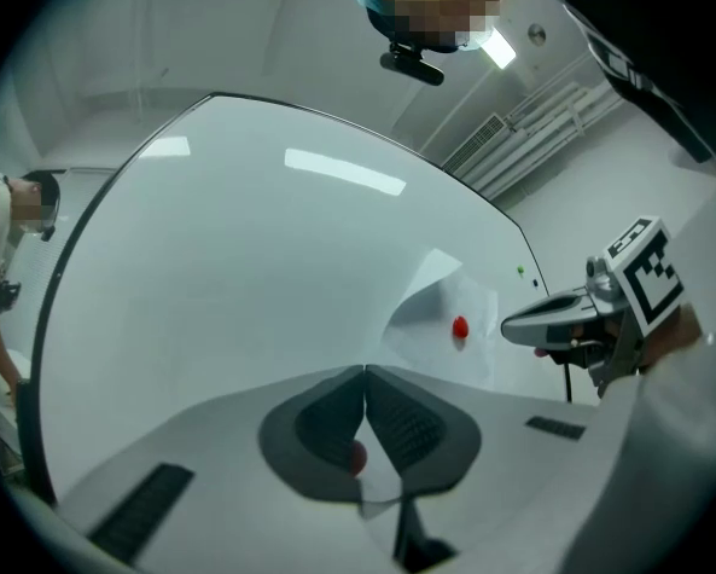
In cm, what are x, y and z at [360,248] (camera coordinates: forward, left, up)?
(19.7, -0.3, 4.3)

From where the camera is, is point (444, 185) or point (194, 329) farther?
point (444, 185)

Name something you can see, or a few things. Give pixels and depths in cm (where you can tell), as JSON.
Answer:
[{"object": "small red magnet", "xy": [355, 458]}, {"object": "paper", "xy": [440, 316], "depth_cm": 21.4}]

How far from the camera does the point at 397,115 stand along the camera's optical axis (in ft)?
4.263

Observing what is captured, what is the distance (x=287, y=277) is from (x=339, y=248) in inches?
2.45

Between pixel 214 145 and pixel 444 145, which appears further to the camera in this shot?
pixel 444 145

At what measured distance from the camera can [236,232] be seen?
144 millimetres

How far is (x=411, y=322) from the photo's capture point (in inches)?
7.54

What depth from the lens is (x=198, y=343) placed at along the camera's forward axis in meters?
0.106

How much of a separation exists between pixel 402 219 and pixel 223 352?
10.11 inches

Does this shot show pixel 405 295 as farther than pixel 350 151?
No

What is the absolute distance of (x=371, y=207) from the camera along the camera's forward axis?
0.229 metres

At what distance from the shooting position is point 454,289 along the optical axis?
24.4 cm

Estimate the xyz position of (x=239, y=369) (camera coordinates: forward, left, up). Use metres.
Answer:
(0.114, 0.086, -0.060)

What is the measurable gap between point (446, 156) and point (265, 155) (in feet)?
7.180

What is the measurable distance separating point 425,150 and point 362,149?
193.0 centimetres

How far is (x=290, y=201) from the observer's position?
180 mm

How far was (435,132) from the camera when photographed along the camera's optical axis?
139.4cm
